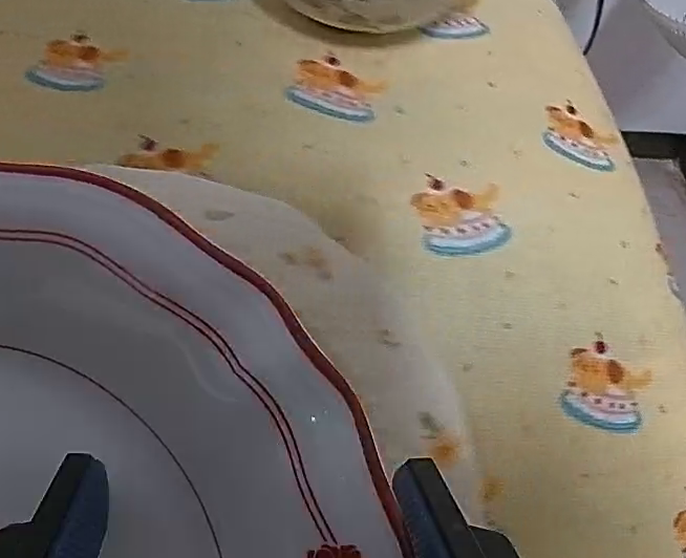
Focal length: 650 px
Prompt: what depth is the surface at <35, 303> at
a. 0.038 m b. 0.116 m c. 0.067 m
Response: b

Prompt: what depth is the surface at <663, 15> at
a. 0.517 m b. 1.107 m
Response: a

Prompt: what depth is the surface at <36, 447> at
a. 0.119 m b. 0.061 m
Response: a

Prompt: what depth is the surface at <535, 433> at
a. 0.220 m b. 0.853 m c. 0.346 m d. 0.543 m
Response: a

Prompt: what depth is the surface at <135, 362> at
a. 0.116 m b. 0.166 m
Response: a

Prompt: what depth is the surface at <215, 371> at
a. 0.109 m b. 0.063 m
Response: a

